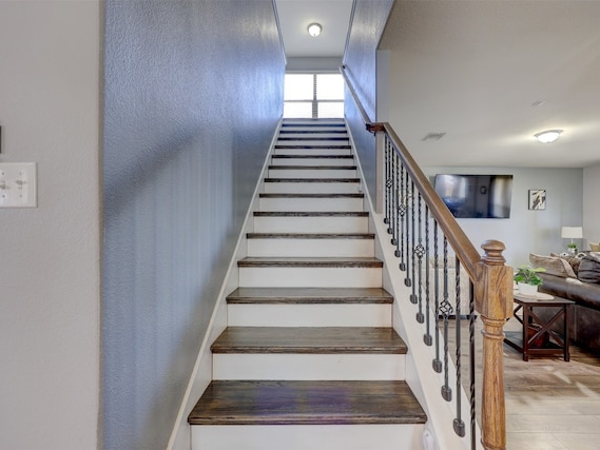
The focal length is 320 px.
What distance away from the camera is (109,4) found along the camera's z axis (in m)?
0.80

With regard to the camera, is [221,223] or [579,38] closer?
[221,223]

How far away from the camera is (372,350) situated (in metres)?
1.52

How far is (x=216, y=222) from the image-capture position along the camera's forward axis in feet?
5.59

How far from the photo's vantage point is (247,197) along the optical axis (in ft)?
7.95

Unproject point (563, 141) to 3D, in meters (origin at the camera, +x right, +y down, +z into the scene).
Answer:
(4.36, -1.38, 5.18)

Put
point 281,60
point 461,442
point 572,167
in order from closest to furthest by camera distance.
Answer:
point 461,442 → point 281,60 → point 572,167

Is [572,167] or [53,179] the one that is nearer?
[53,179]

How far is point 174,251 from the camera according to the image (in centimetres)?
119

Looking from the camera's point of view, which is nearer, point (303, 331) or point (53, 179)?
point (53, 179)

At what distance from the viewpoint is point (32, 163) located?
0.79m

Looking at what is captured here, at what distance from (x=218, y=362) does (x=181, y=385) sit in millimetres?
301

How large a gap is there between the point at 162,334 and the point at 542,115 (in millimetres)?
4940

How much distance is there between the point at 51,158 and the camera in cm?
79

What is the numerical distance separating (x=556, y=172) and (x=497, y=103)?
498cm

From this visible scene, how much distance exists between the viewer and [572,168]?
7147mm

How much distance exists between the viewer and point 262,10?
291 centimetres

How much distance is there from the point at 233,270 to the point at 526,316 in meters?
2.77

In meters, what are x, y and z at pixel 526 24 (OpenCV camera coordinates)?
(1.57, -1.38, 2.17)

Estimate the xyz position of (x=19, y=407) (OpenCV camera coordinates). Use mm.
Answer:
(-685, 446, 813)

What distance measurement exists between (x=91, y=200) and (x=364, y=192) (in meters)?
2.26

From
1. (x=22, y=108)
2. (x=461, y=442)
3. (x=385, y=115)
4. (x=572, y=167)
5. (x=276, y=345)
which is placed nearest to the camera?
(x=22, y=108)

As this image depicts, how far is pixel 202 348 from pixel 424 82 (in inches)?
121
